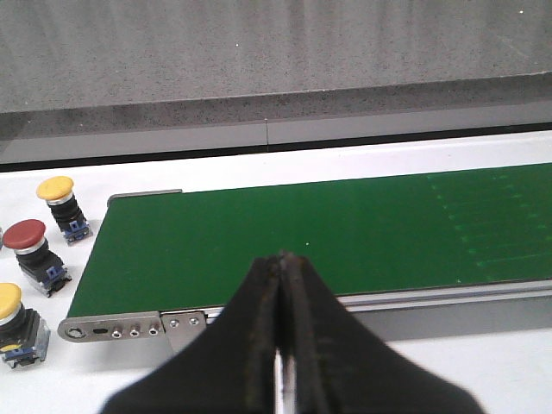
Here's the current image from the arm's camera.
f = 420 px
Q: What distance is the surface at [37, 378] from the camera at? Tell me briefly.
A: The surface at [37, 378] has a depth from the camera of 36.9 centimeters.
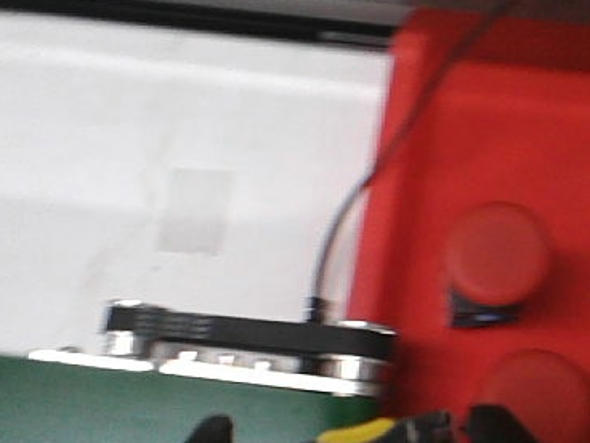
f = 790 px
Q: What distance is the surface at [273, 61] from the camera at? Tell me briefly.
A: The surface at [273, 61] has a depth from the camera of 38.8 centimeters.
